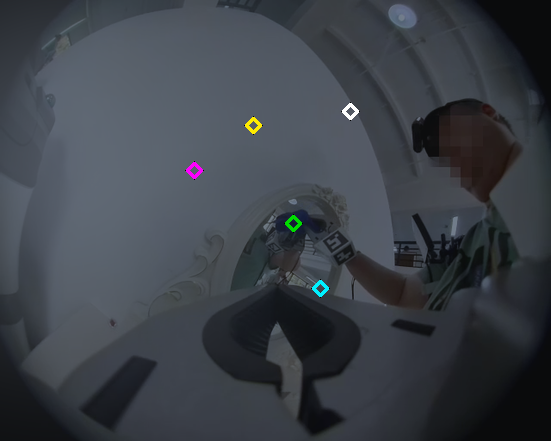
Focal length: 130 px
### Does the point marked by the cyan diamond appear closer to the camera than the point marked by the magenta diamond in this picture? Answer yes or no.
no

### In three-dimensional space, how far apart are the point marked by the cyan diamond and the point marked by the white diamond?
157.3 centimeters

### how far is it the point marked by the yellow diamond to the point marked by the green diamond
36.7 centimeters

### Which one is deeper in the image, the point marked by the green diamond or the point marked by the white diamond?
the point marked by the white diamond

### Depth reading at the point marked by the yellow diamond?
38.9 centimeters

